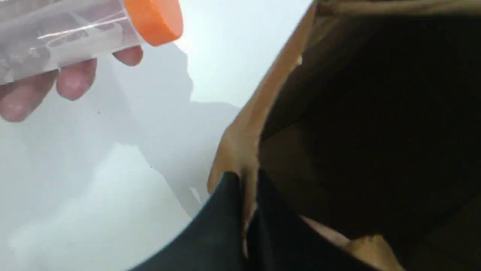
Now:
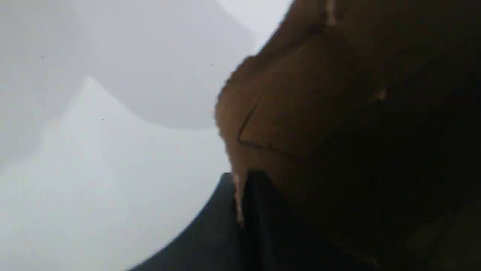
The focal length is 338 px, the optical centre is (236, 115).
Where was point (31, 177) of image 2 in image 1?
[83, 217]
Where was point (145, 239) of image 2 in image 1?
out of view
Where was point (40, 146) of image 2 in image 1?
[91, 188]
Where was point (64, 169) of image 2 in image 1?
[112, 209]
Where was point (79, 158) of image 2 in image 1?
[125, 198]
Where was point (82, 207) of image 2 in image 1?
[127, 244]
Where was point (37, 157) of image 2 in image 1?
[88, 198]
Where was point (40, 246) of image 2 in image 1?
out of view
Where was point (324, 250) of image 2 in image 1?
on the gripper
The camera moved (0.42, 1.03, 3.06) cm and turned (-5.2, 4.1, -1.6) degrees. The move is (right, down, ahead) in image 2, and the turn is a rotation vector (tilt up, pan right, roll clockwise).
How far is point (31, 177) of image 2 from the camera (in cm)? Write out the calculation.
In image 1: (83, 217)
Lens distortion: small
With the camera's turn undone = (83, 217) rotated by (5.2, -4.1, 1.6) degrees = (54, 183)
Shift in x = 54 - 31 = 23 px
Pixels from centre = 54 - 236 = -182 px
Depth = (focal length * move right - pixels from centre * move ahead) / shift = (338 * 0.42 - (-182) * 3.06) / 23 = (141.96 - (-556.92)) / 23 = 698.88 / 23 = 30.4 cm
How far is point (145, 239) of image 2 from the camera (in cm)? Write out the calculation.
In image 1: out of view, so can't triangulate
Depth by eye ≈ 30.6 cm
